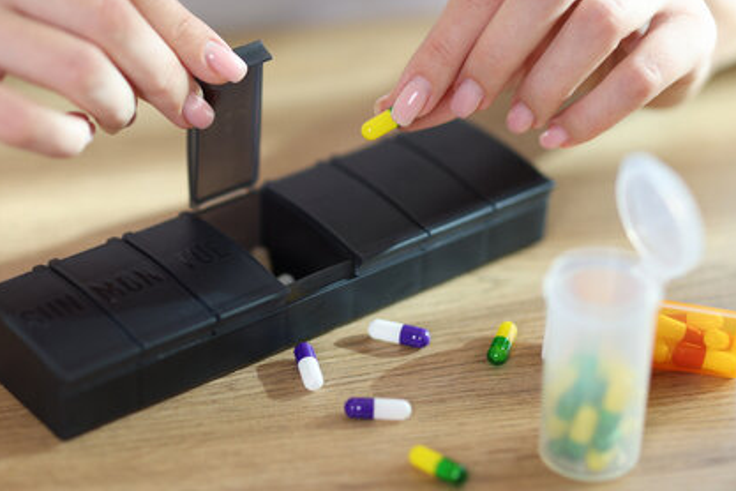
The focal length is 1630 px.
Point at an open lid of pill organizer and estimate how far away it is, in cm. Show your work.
Location: (228, 133)
Edges: (207, 203), (258, 41)
Apparent size = sqrt((258 - 207)^2 + (203 - 41)^2) = 170 px
Actual size ≈ 5.3 cm
Distance from the camera = focal length * actual size / apparent size = 1630 * 5.3 / 170 = 50.8 cm
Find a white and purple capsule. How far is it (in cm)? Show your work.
Location: (378, 408)
Edges: (346, 408), (410, 410)
Apparent size = sqrt((410 - 346)^2 + (410 - 408)^2) = 64 px
Actual size ≈ 1.8 cm
Distance from the camera = focal length * actual size / apparent size = 1630 * 1.8 / 64 = 45.8 cm
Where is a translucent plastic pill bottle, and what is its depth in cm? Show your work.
Location: (613, 324)
Edges: (567, 475), (659, 161)
Apparent size = sqrt((659 - 567)^2 + (475 - 161)^2) = 327 px
Actual size ≈ 8.7 cm
Distance from the camera = focal length * actual size / apparent size = 1630 * 8.7 / 327 = 43.4 cm
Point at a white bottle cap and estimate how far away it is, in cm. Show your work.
Location: (659, 218)
Edges: (634, 154), (682, 274)
Apparent size = sqrt((682 - 634)^2 + (274 - 154)^2) = 129 px
Actual size ≈ 3.4 cm
Distance from the camera = focal length * actual size / apparent size = 1630 * 3.4 / 129 = 43.0 cm
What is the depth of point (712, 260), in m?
0.53
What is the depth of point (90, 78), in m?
0.45
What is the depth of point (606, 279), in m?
0.44
